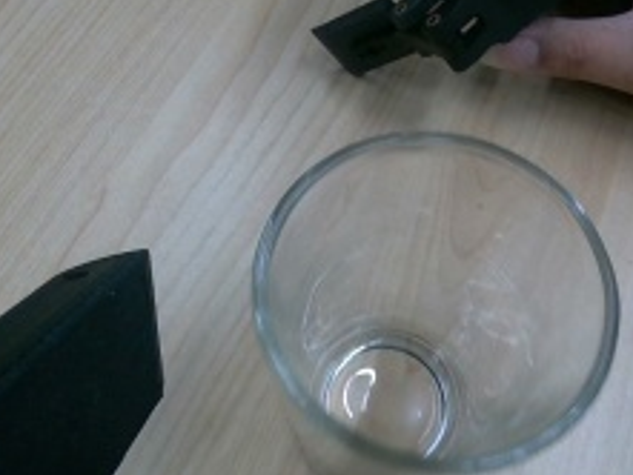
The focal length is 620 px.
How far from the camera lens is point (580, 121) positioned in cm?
25.3

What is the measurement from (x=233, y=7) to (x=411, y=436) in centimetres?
19.8

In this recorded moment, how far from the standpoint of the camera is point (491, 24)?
20.5cm

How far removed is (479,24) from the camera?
0.676 feet

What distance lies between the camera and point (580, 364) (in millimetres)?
107

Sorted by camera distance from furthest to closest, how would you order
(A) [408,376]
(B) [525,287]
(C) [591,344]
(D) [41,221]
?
(D) [41,221] → (A) [408,376] → (B) [525,287] → (C) [591,344]

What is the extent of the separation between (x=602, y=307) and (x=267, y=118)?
17.6 cm

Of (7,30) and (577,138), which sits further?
(7,30)

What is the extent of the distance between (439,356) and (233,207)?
0.307 feet

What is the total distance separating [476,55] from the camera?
0.208 metres

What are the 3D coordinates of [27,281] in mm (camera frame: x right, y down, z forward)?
(-98, 16, 225)

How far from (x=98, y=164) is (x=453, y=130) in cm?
13.9

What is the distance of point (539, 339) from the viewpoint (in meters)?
0.135

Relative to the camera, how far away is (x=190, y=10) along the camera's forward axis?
0.923 ft

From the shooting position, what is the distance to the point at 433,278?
0.172 meters

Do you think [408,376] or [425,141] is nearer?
[425,141]

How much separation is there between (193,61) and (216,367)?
13.1cm

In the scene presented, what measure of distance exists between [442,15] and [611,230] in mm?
104

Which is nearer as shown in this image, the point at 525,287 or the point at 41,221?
the point at 525,287

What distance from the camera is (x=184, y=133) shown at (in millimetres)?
252

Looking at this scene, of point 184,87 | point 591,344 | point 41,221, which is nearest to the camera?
point 591,344

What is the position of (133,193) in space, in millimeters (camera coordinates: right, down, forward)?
(-67, -16, 240)

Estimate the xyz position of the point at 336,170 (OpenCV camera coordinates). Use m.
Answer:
(0.004, -0.013, 0.120)
